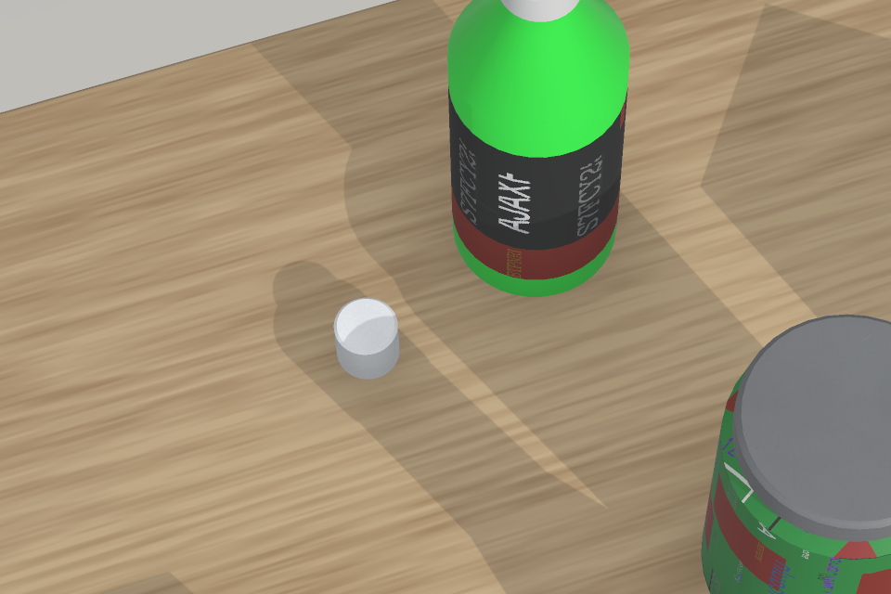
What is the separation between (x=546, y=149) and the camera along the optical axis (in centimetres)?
101.8

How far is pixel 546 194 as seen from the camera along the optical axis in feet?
3.437

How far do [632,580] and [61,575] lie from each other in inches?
8.58

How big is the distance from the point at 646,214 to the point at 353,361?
0.139 m

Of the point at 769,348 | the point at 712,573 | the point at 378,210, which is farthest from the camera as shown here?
the point at 378,210

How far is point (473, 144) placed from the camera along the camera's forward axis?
1034 millimetres

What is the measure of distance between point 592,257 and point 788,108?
0.379ft

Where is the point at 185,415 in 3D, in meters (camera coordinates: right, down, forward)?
(-0.102, 0.047, 1.102)

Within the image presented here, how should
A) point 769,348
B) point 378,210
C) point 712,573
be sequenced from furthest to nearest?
point 378,210 → point 712,573 → point 769,348

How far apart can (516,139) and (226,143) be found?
0.608ft

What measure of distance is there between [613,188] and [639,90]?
9.7 centimetres

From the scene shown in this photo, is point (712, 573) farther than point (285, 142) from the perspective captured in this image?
No

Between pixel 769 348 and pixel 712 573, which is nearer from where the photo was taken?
pixel 769 348

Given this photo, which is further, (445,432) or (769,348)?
(445,432)

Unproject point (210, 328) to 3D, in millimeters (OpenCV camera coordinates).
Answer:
(-94, 12, 1119)

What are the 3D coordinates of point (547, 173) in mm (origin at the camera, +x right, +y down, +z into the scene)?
(37, -46, 1033)

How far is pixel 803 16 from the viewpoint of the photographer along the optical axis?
118.1cm

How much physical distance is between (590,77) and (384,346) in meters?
0.151

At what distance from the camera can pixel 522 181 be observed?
1.040 m

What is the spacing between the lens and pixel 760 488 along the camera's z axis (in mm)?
947

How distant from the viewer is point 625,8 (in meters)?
1.184

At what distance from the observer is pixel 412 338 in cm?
111.6

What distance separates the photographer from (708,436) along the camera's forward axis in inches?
43.08
